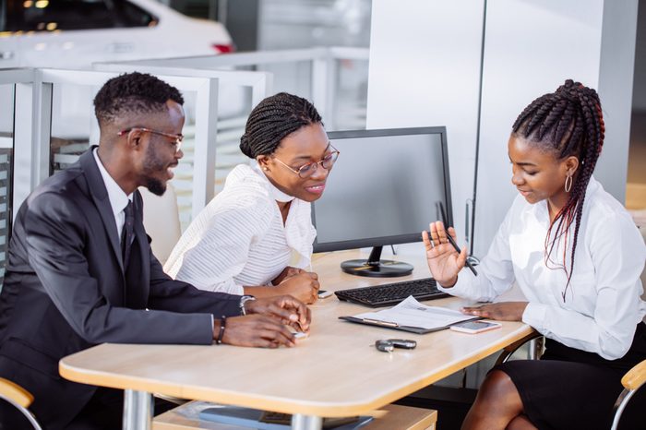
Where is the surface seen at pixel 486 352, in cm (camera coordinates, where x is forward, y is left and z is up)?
(367, -38, -32)

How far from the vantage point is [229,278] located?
412 cm

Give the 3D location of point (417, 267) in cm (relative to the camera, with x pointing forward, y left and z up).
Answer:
(533, -32, -17)

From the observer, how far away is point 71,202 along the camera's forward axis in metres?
3.43

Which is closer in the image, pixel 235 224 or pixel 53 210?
pixel 53 210

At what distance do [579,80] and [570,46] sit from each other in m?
0.12

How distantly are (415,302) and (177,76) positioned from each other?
4.39 feet

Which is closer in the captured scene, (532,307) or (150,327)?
(150,327)

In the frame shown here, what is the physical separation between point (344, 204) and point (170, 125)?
4.79 feet

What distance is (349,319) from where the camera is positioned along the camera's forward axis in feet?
13.1

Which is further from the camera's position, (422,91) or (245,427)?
(422,91)

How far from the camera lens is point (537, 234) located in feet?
14.1

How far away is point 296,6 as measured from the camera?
18739 mm

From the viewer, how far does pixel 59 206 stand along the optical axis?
340cm

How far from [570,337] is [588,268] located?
0.67 ft

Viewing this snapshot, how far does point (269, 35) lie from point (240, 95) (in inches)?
154

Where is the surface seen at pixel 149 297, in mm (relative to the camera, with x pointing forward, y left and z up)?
(3928, 428, -203)

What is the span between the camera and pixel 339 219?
4.98 metres

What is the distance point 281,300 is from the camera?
3765mm

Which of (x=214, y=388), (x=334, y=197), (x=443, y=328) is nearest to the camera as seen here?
(x=214, y=388)

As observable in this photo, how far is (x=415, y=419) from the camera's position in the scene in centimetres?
362

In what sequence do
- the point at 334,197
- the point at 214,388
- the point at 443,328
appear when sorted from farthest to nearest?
1. the point at 334,197
2. the point at 443,328
3. the point at 214,388

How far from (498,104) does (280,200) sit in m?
1.45
